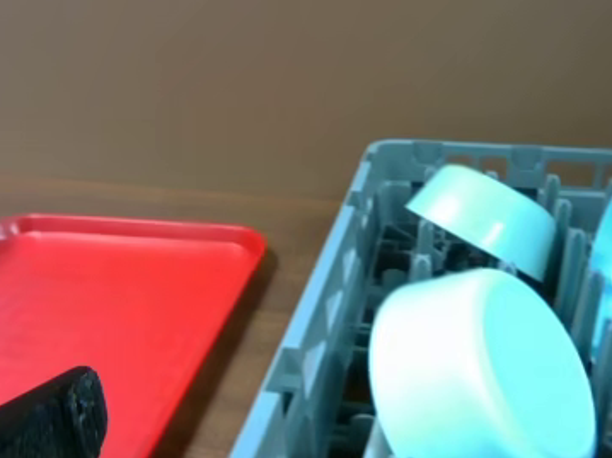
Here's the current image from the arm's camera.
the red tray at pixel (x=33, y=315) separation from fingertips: 44.0 centimeters.
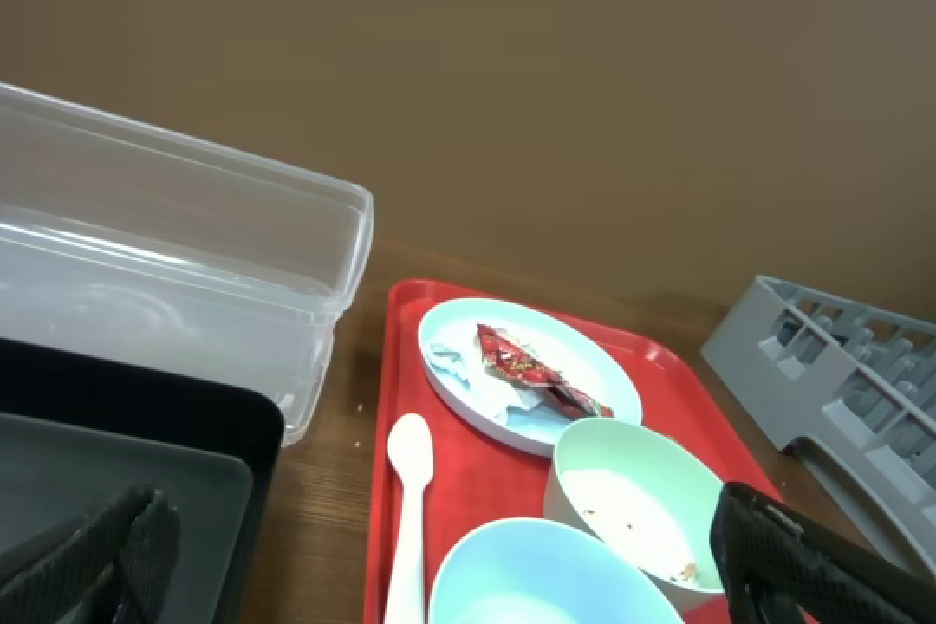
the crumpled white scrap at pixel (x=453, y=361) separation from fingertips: 34.1 centimeters.
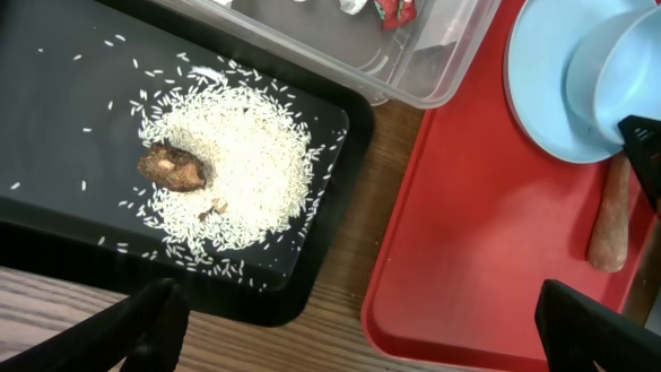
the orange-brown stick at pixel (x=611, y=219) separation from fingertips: 37.7 centimeters.
